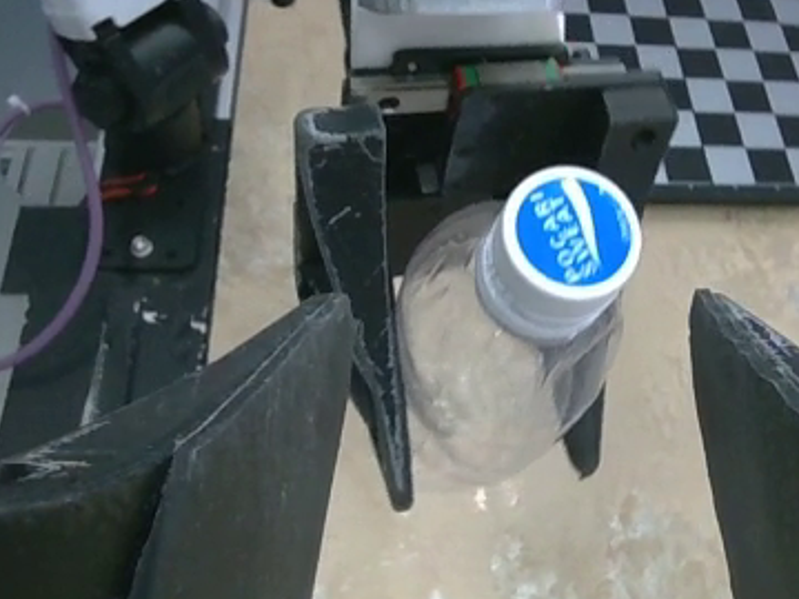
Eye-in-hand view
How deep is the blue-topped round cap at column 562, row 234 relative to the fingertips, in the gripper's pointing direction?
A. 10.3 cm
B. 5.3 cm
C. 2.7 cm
C.
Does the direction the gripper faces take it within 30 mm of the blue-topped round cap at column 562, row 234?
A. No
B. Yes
B.
